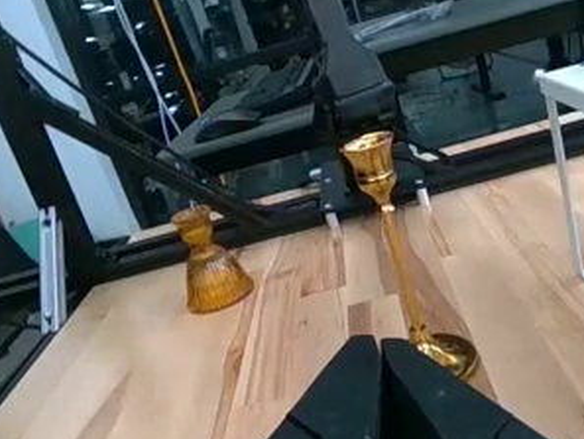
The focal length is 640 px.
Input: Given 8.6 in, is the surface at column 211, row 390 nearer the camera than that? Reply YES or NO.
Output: NO
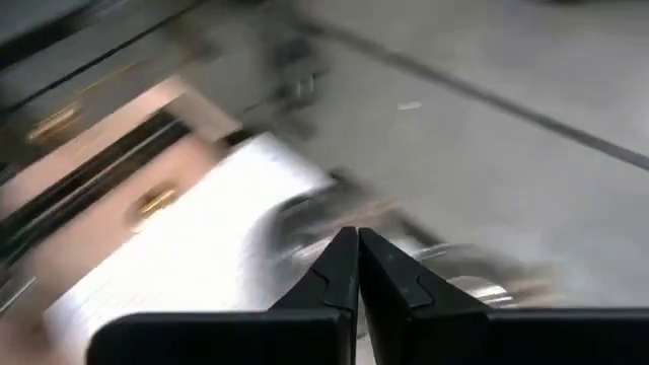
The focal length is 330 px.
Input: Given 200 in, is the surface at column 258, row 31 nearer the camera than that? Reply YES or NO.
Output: YES
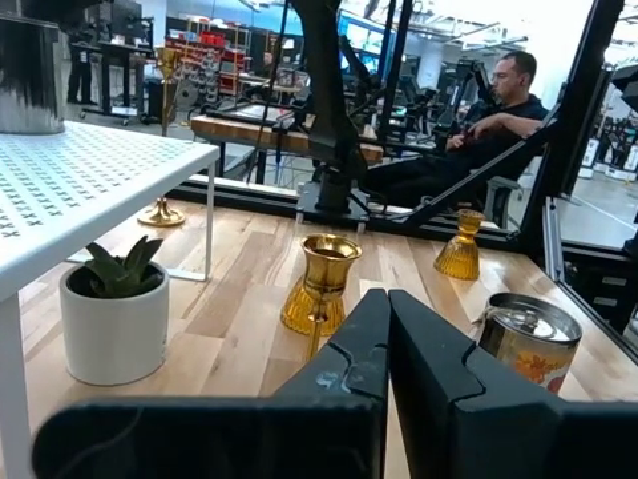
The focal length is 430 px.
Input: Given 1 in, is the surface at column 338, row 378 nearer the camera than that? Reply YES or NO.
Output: NO
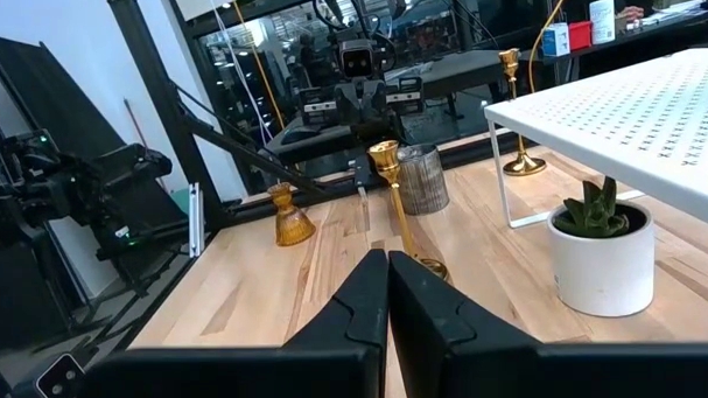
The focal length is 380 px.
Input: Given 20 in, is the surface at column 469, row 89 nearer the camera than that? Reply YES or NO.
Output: NO
